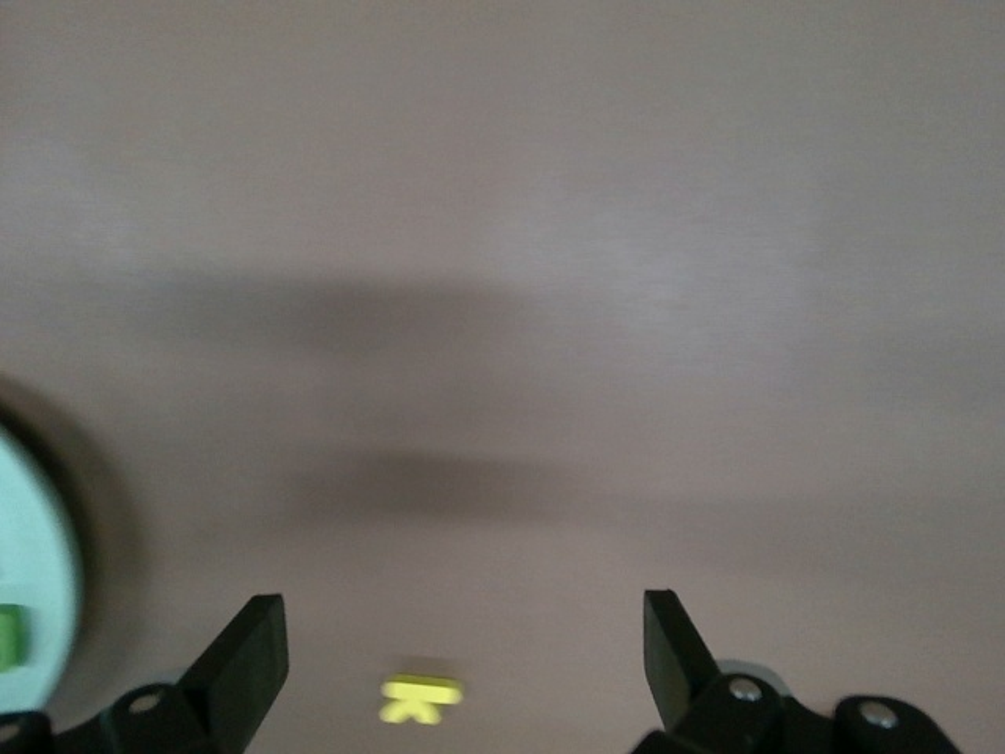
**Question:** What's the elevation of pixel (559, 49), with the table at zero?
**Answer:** 0.000 m

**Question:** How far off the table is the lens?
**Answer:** 0.269 m

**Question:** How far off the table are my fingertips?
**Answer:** 0.116 m

